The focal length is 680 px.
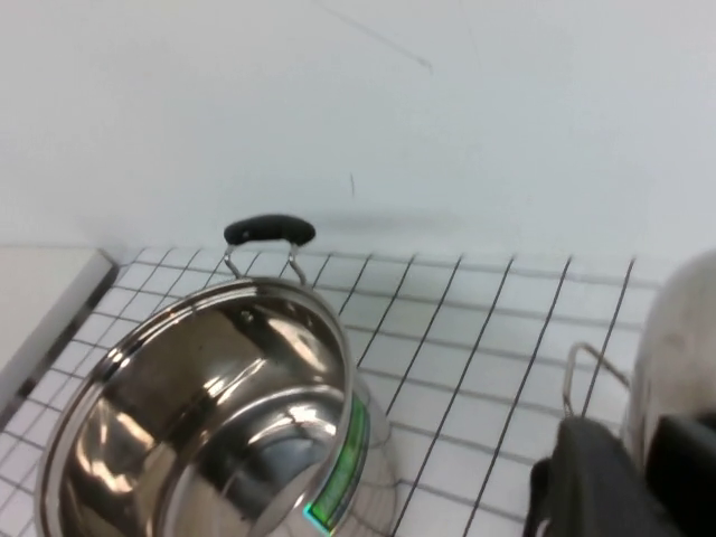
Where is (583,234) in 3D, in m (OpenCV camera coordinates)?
(0.176, -0.038, 0.528)

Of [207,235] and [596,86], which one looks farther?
[207,235]

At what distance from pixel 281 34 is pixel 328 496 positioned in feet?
1.015

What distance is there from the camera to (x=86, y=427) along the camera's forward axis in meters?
0.484

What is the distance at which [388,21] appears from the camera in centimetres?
42.9

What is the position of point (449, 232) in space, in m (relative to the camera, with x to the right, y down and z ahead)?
(0.082, -0.045, 0.595)

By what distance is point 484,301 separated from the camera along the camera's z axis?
0.575 meters

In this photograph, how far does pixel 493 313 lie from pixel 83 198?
19.55 inches

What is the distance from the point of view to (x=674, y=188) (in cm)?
45.5

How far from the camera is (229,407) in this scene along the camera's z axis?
55.9 cm

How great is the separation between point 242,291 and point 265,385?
96 millimetres

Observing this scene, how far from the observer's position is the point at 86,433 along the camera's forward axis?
0.483m

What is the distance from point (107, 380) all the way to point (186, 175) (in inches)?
9.81

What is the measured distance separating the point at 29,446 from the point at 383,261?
0.400m

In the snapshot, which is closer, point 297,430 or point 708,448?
point 708,448

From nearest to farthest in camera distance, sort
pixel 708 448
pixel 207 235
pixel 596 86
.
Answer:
pixel 708 448
pixel 596 86
pixel 207 235

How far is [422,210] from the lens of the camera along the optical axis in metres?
0.584

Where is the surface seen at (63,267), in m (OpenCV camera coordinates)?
(-0.378, -0.020, 0.884)

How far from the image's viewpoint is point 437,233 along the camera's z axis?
0.602 m

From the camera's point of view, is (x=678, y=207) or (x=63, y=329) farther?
(x=63, y=329)

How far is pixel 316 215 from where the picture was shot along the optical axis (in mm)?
646

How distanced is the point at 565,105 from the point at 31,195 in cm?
65.6

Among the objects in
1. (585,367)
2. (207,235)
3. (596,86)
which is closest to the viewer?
(596,86)
